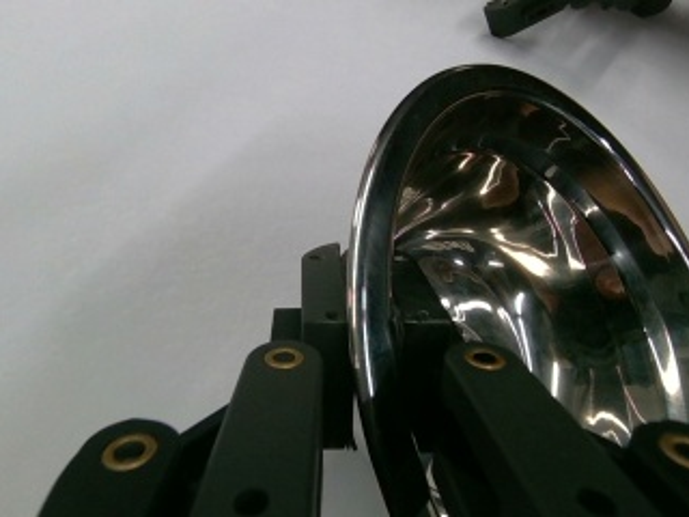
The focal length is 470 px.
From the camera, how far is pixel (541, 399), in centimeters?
about 6.5 cm
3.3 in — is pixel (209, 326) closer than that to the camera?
no
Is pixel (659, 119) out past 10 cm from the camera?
yes
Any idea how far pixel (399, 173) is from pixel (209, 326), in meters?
about 0.107 m
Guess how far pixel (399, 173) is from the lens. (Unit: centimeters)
about 9.2 cm
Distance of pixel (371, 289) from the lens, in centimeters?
about 8.2 cm
